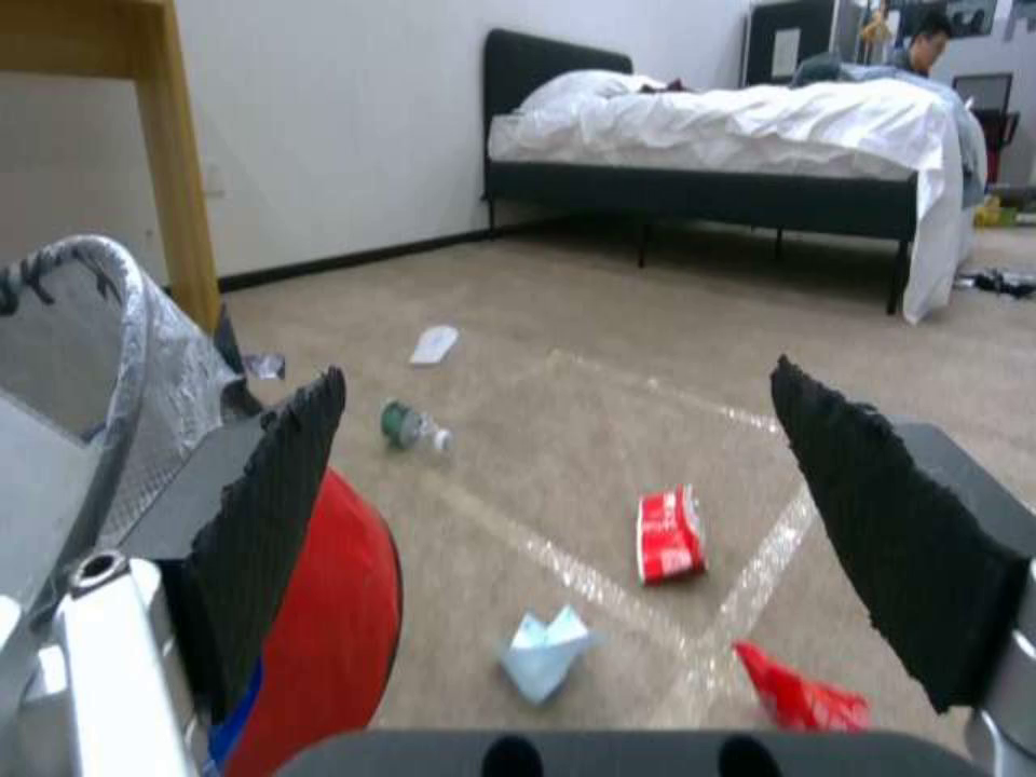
The paper @ x=541, y=654: how wide (cm)? Just the number.
10.0
what depth is the paper @ x=541, y=654 at
In cm, please. Just the number.
54.4
Along the viewing direction, how far away is the sheet @ x=886, y=127 (cm)? Just the number.
164.3
From this vantage point, how far off is the red packet @ x=670, y=541 (cm)? Just the number.
71.4
